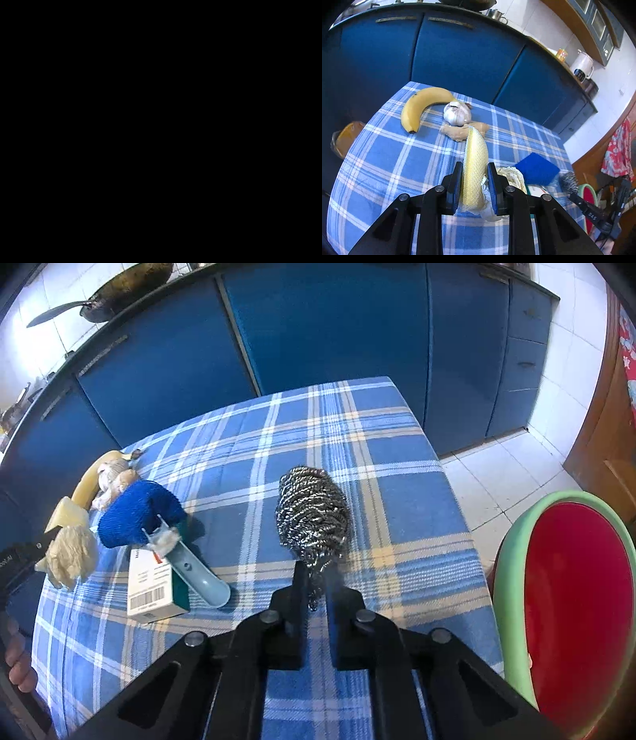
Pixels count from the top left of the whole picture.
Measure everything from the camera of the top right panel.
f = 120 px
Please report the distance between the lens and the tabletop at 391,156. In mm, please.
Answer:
144 millimetres.
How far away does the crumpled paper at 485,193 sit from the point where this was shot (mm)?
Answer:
99 millimetres.
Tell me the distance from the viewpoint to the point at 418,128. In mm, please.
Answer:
185 millimetres.
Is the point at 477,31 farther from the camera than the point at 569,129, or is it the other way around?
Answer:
The point at 569,129.
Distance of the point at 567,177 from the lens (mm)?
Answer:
218 millimetres.
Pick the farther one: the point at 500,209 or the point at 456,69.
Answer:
The point at 456,69.
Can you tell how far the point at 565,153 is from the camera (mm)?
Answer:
335 millimetres.
